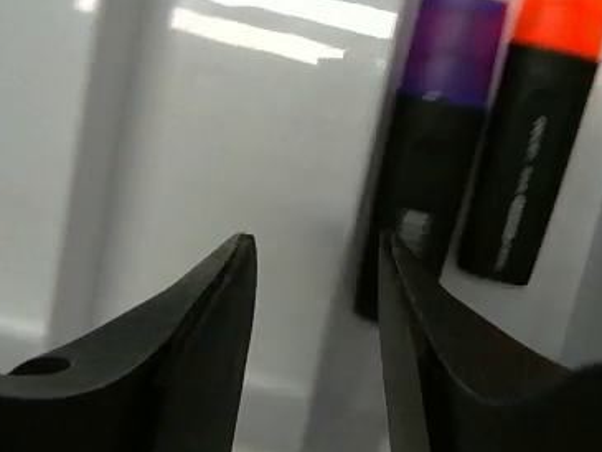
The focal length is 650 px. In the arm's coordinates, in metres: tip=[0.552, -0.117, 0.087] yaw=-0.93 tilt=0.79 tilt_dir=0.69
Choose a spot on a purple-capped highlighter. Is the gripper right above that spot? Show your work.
Purple-capped highlighter: at (444, 93)
Going straight down, the gripper lands at: (333, 209)
Gap right in the image ≈ 0.034 m
Gap up in the image ≈ 0.038 m
Image right, in the arm's axes = (cos(yaw), sin(yaw)) = (cos(-0.93), sin(-0.93)) = (0.598, -0.802)
Image up, in the arm's axes = (-sin(yaw), cos(yaw)) = (0.802, 0.598)
Move = gap right × image right + gap up × image up = 0.034 × (0.598, -0.802) + 0.038 × (0.802, 0.598) = (0.051, -0.005) m
Goal = tip + move = (0.552, -0.117) + (0.051, -0.005) = (0.603, -0.122) m
Length of the move = √(0.051² + (-0.005)²) = 0.051 m
Lined up (within 0.02 m)? 0.051 ≥ 0.02, so no
